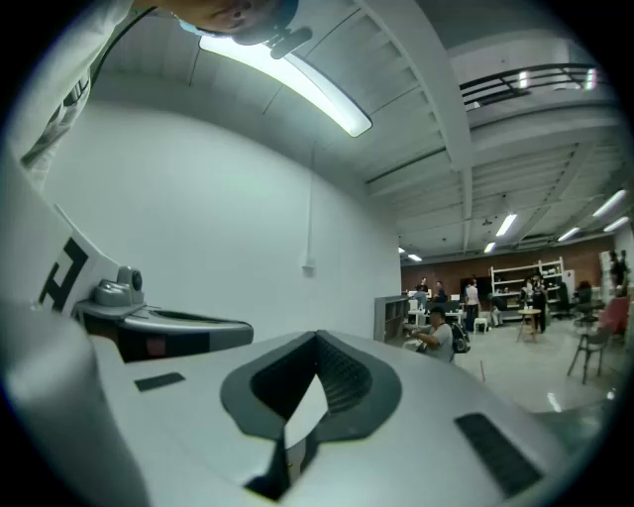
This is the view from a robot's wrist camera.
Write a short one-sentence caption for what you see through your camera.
A fisheye view over a silver-grey gripper shows a white wall and a busy workspace with people in the background.
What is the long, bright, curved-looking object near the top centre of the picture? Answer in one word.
Light
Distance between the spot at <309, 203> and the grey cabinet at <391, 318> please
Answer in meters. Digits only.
1.66
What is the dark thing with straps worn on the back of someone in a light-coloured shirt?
It is a backpack.
